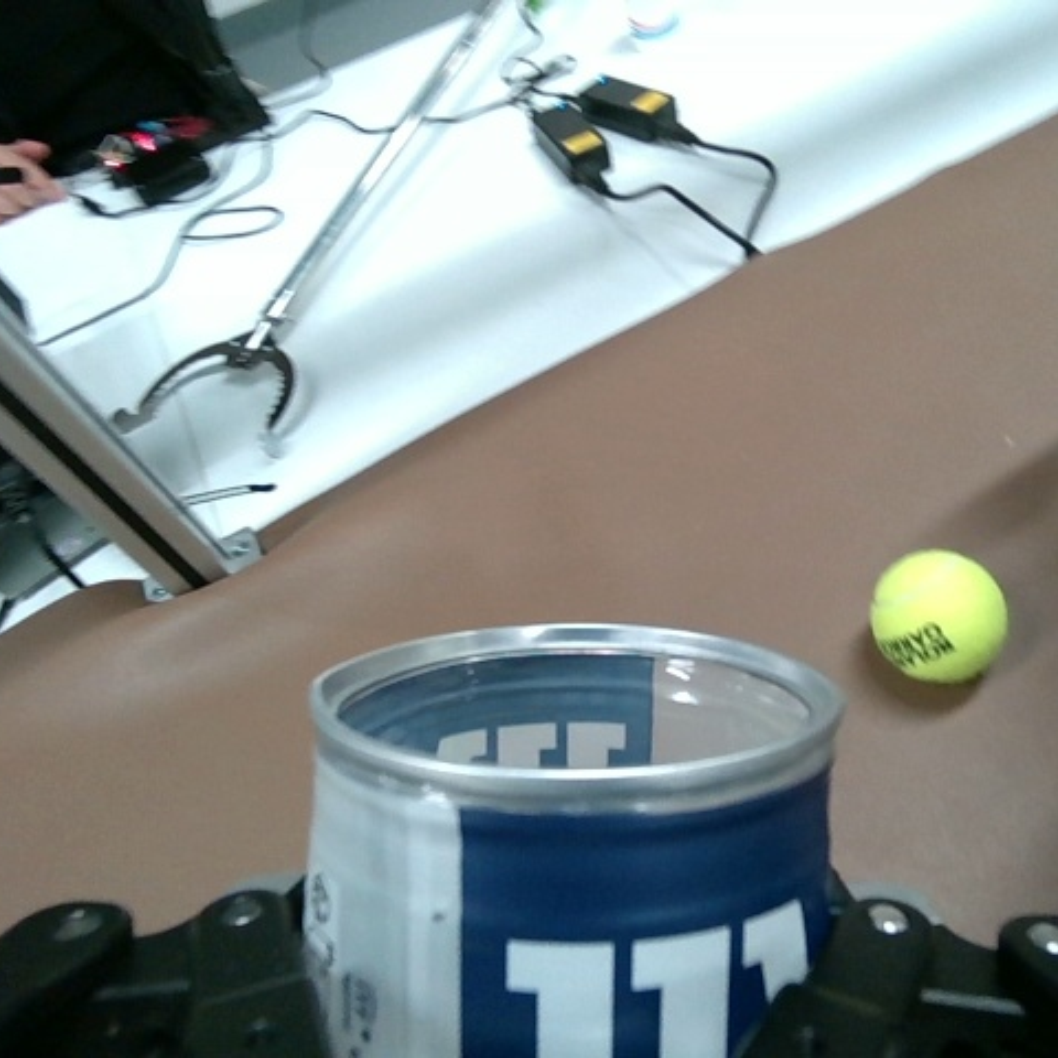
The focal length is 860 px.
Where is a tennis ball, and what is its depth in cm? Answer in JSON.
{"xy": [937, 611], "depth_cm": 42.7}
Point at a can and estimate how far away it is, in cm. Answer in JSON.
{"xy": [571, 832], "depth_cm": 8.5}
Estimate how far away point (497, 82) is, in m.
0.968
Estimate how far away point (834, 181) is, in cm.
76.5
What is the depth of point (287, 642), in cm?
54.6
